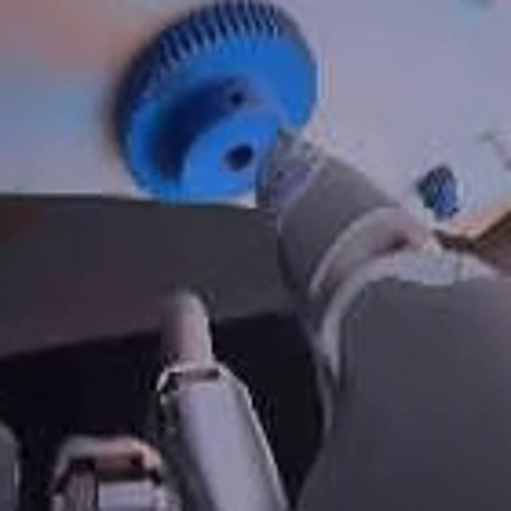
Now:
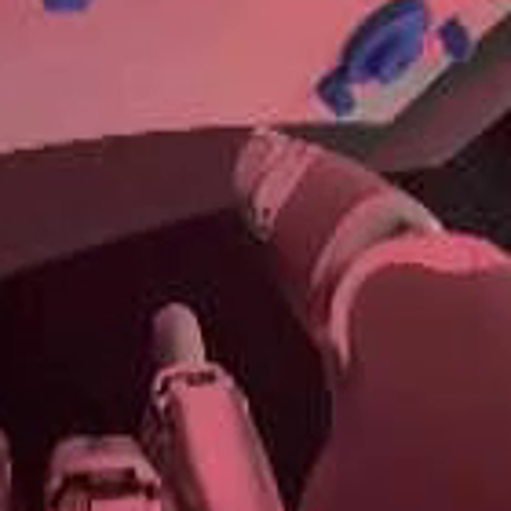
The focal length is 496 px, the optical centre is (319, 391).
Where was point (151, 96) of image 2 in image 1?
hidden
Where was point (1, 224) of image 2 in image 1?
[44, 284]
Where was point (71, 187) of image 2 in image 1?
[132, 255]
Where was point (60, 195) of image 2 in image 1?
[118, 262]
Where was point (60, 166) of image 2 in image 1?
[122, 224]
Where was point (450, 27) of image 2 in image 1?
out of view
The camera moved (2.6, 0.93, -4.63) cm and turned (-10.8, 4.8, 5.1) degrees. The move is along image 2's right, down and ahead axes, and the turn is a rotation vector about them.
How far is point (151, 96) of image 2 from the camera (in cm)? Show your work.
Same point in image 1: hidden, so can't triangulate
Estimated depth ≈ 19.8 cm
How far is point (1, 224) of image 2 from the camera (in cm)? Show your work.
Same point in image 1: (44, 284)
Lens distortion: too large to triangulate
Estimated depth ≈ 20.9 cm
